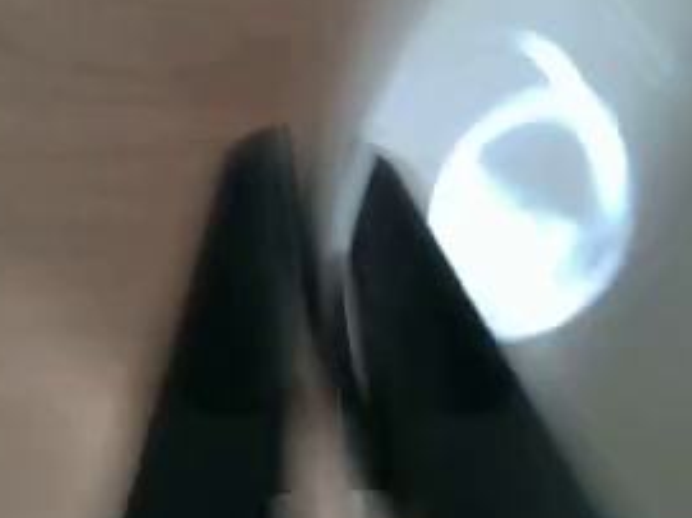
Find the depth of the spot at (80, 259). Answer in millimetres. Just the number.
178
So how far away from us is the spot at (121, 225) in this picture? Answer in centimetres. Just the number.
18.4
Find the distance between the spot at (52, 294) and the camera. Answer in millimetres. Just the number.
174
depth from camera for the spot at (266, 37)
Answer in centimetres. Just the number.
20.7
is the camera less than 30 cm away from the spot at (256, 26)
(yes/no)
yes
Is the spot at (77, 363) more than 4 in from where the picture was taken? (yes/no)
yes
